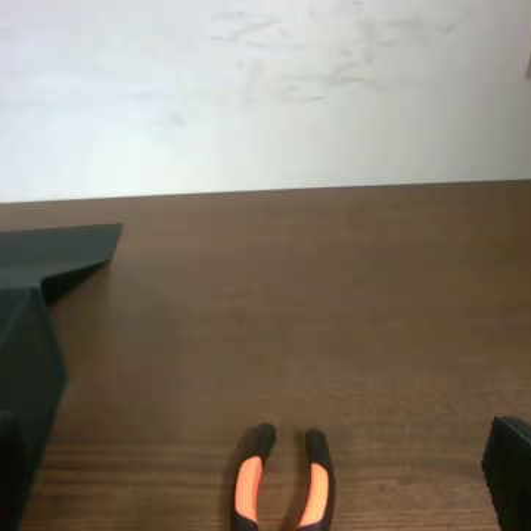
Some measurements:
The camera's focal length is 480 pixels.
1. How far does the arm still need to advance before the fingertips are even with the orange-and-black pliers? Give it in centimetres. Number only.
9.4
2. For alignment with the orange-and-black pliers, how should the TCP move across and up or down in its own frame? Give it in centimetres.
3.2 right, then 14.0 down
